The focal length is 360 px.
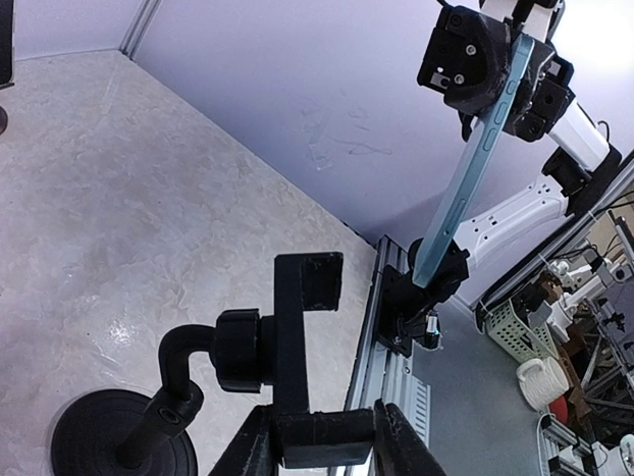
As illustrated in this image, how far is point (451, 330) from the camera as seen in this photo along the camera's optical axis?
644mm

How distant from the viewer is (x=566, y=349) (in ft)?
9.484

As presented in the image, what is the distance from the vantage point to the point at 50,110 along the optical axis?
0.388m

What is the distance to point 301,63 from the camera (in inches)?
25.36

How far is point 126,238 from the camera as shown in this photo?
35.0 cm

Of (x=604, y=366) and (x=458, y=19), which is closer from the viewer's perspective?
(x=458, y=19)

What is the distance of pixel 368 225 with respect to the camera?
765mm

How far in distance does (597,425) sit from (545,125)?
3679 millimetres

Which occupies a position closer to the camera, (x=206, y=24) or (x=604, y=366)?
(x=206, y=24)

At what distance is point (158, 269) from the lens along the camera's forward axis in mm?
351

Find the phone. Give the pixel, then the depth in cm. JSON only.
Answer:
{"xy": [468, 174], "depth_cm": 16.0}

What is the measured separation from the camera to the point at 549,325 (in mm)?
1118

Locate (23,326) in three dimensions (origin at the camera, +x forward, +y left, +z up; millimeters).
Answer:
(217, 236, -70)

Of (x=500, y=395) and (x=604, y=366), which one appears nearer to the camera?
(x=500, y=395)

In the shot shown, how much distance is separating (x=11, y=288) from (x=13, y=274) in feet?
0.049

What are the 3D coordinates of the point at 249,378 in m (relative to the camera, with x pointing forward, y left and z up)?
(0.098, 0.020, -0.041)

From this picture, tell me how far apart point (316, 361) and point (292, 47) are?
565 mm

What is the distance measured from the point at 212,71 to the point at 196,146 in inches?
9.40
